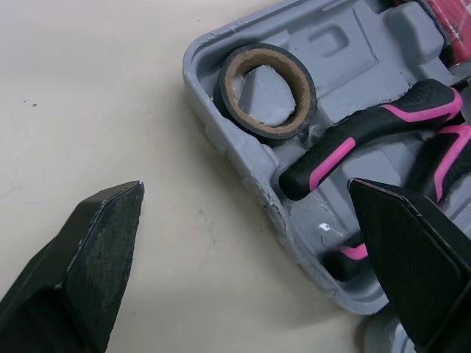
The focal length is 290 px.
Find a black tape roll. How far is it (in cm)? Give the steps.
Location: (249, 56)
Edges: (224, 62), (310, 120)
Span in the image = √((310 − 224)² + (120 − 62)²) = 104 px
True span ≈ 4.0 cm
Distance from the camera = focal length × true span ÷ span in the image = 290 × 4.0 ÷ 104 = 11.2 cm
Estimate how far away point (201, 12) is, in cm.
13.1
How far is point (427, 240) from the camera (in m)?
0.06
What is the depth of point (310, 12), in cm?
12.7
